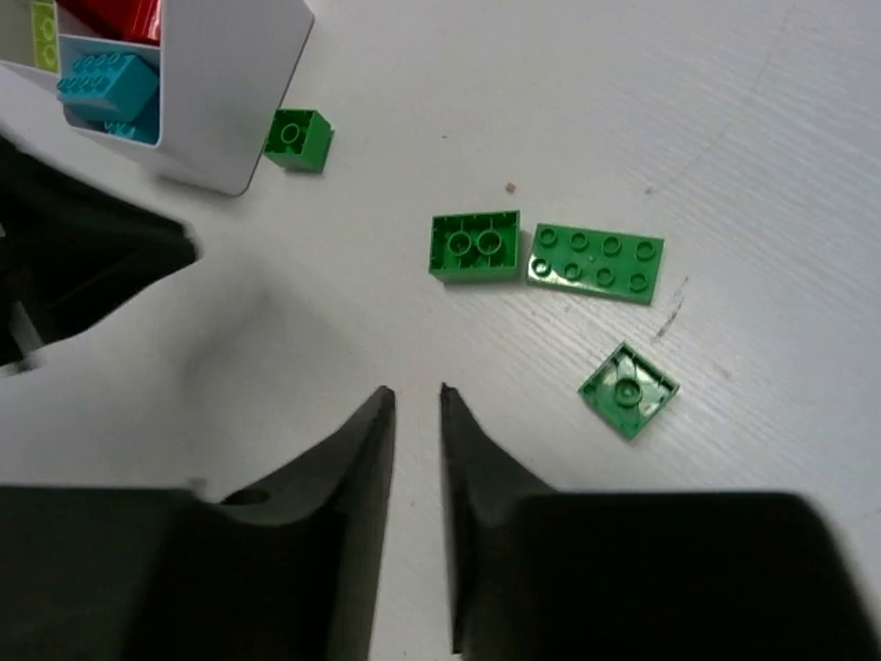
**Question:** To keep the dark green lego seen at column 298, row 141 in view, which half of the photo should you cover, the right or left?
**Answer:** right

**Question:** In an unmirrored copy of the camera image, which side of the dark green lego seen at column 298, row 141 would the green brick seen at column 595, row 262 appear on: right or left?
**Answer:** right

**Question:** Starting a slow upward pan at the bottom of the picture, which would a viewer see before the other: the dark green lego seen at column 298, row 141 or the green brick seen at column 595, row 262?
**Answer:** the green brick

